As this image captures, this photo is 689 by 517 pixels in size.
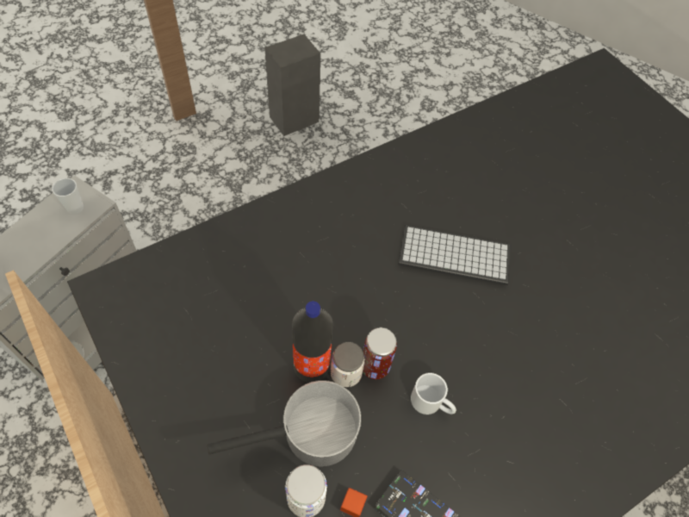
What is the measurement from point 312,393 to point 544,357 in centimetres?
60.1

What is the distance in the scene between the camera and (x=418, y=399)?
4.597ft

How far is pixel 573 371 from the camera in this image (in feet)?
5.014

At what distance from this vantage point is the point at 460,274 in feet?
5.412

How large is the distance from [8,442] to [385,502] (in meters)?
1.489

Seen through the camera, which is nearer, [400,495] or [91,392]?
[400,495]

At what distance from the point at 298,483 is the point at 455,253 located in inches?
30.15

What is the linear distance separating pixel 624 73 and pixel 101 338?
6.280ft

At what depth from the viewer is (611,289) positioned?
166.3cm

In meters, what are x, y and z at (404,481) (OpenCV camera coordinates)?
(0.131, 0.489, 1.332)

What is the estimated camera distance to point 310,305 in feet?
4.064

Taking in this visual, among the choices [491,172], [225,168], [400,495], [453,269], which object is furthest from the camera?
[225,168]

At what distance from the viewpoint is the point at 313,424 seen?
1.419m

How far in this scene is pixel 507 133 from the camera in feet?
6.420

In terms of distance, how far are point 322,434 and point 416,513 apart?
269 millimetres

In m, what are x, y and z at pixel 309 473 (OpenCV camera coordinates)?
(-0.071, 0.436, 1.231)

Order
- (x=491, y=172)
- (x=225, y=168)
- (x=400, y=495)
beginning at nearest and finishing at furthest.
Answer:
(x=400, y=495), (x=491, y=172), (x=225, y=168)

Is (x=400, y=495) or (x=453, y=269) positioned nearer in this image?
(x=400, y=495)

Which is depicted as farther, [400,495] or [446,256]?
[446,256]

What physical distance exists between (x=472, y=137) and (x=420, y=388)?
868mm

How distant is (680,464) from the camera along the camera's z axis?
1419 millimetres

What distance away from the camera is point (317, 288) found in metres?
1.617

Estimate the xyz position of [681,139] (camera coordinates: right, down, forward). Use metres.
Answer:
(1.103, -0.390, 1.984)
